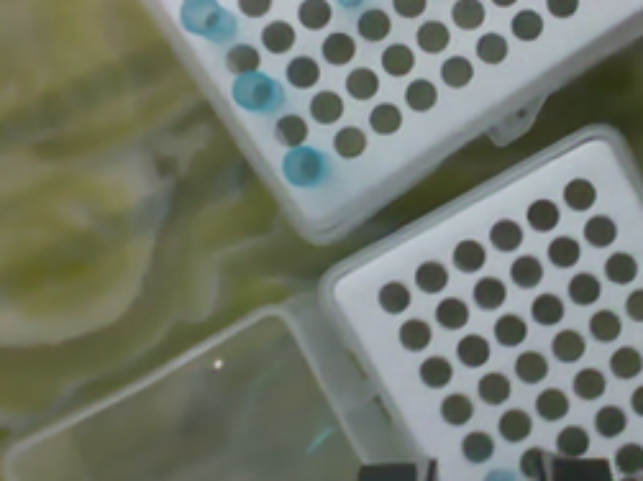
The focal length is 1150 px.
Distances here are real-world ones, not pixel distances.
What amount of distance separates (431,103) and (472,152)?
0.049m

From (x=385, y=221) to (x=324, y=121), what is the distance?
0.186 ft

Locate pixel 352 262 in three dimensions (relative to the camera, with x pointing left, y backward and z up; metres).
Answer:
(-0.008, -0.292, -0.005)

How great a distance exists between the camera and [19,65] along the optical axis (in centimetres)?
35.1

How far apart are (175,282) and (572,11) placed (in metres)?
0.142

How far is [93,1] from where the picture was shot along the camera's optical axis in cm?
34.7

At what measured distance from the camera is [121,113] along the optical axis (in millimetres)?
348

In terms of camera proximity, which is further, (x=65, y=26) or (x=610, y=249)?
(x=65, y=26)

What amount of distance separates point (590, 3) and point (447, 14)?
0.035 meters

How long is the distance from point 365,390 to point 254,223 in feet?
0.190

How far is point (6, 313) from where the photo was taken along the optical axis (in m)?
0.354

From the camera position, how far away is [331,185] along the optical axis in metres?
0.283

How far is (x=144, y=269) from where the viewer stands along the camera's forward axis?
34.9 centimetres

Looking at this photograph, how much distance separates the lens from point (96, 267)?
35.0cm

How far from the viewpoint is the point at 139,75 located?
346 mm

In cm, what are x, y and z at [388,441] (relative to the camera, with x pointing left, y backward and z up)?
(-2.0, -34.1, -5.8)

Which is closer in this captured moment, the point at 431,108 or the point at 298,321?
the point at 431,108

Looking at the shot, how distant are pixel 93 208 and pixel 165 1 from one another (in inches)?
3.29

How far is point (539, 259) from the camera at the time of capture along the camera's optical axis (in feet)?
0.922

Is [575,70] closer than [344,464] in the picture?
Yes

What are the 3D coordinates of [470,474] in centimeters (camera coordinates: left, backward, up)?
(-3.6, -28.5, -5.7)
